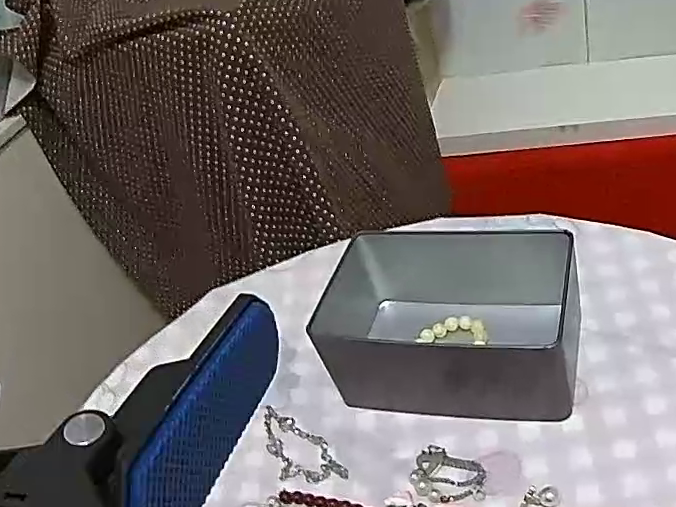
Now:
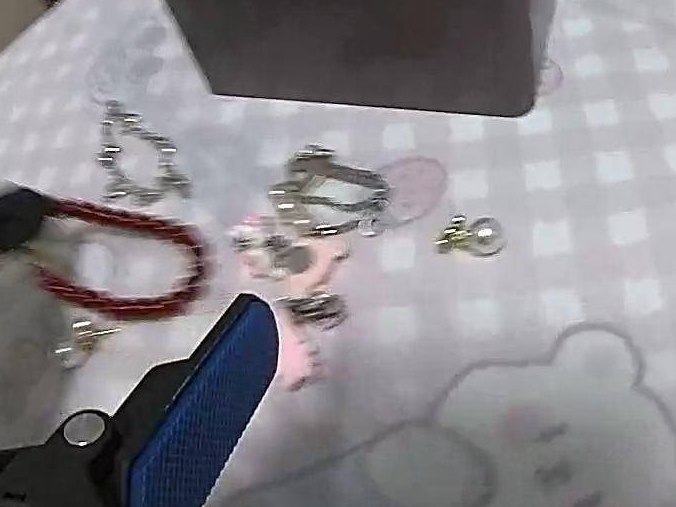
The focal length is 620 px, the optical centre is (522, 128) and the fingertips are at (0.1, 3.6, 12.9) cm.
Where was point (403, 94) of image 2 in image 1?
[486, 408]
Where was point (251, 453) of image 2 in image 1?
out of view
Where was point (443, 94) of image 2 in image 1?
[513, 407]
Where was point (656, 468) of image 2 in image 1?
out of view
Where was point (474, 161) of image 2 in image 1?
[537, 452]
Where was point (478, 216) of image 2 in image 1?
[543, 485]
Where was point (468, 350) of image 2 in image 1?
out of view
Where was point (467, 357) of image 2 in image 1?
out of view
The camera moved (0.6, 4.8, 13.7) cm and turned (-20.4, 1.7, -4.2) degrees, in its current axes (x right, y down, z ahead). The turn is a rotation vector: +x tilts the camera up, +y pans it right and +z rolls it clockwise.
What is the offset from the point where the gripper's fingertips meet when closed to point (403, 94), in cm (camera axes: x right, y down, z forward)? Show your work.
Match in image 1: (486, 408)
Lens distortion: too large to triangulate
Estimated depth ≈ 22.0 cm
Right of the camera = (x - centre x) * depth / focal length = (403 - 522) * 22.0 / 620 = -4.2 cm
Down from the camera = (y - centre y) * depth / focal length = (94 - 128) * 22.0 / 620 = -1.2 cm
Offset = (right, down, depth) - fingertips = (-4.2, -1.2, 22.0) - (0.1, 3.6, 12.9) = (-4.3, -4.8, 9.1) cm
Between the fingers? no
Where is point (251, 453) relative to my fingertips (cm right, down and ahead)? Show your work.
Match in image 1: out of view, so can't triangulate
Estimated depth ≈ 14.5 cm
Right of the camera ≈ -7.7 cm
Down from the camera ≈ 9.2 cm
Offset = (right, down, depth) - fingertips = (-7.7, 9.2, 14.5) - (0.1, 3.6, 12.9) = (-7.8, 5.6, 1.6) cm
Between the fingers? no
